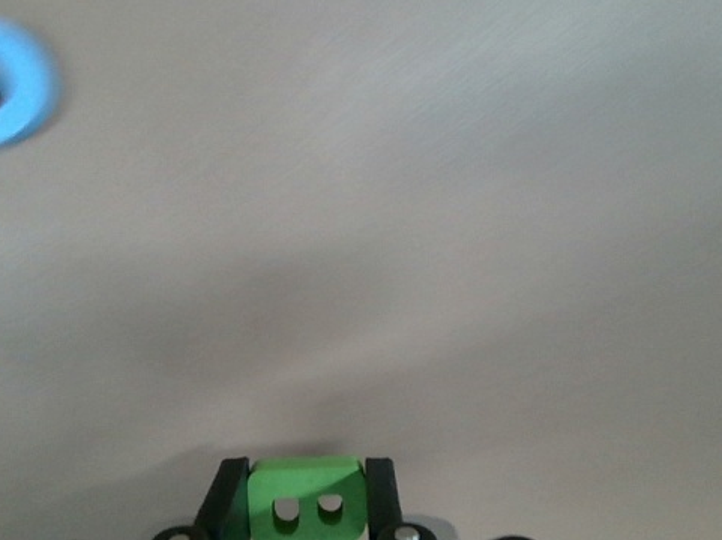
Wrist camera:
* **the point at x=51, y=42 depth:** 16.3 centimetres.
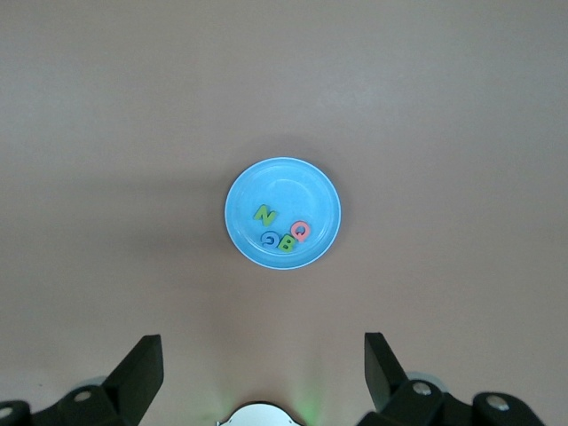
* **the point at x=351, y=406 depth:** 71.2 centimetres.
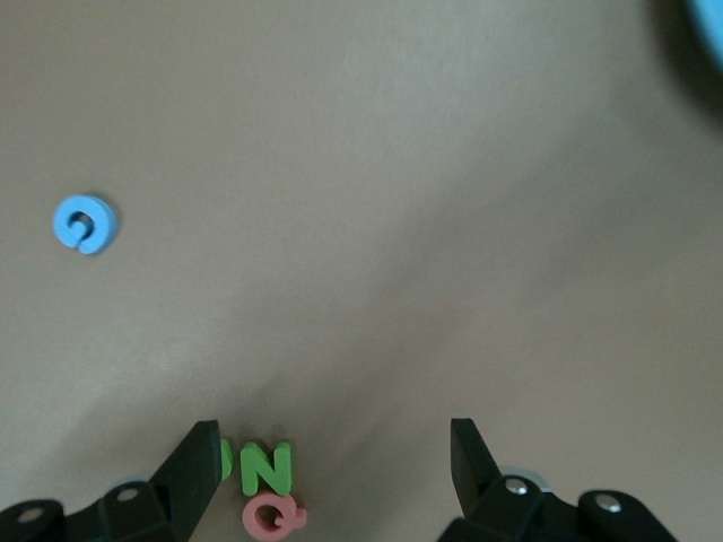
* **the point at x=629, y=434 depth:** 26.7 centimetres.
